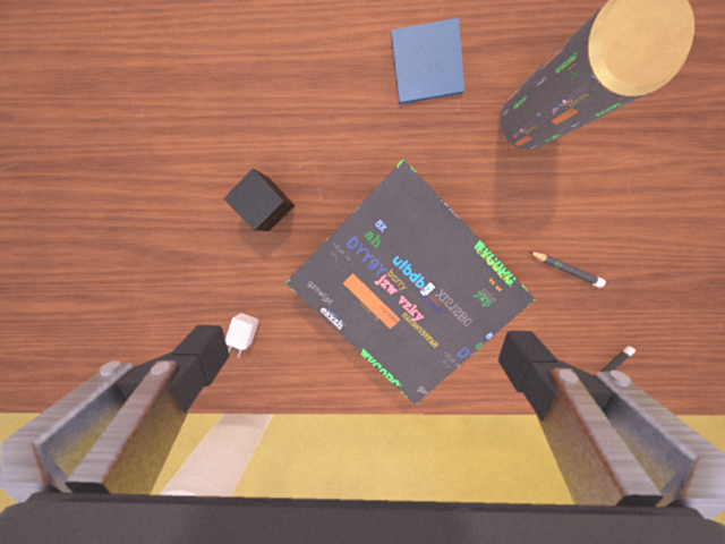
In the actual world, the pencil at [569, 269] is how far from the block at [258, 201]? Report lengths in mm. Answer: The distance is about 353 millimetres.
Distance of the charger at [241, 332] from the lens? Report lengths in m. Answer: The depth is 0.303 metres.
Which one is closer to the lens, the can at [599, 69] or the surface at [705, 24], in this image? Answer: Looks like the can at [599, 69].
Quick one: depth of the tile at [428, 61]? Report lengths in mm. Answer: I'd say 272 millimetres.
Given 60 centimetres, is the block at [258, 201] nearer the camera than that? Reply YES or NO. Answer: YES
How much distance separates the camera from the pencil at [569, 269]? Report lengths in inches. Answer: Its depth is about 11.8 inches.
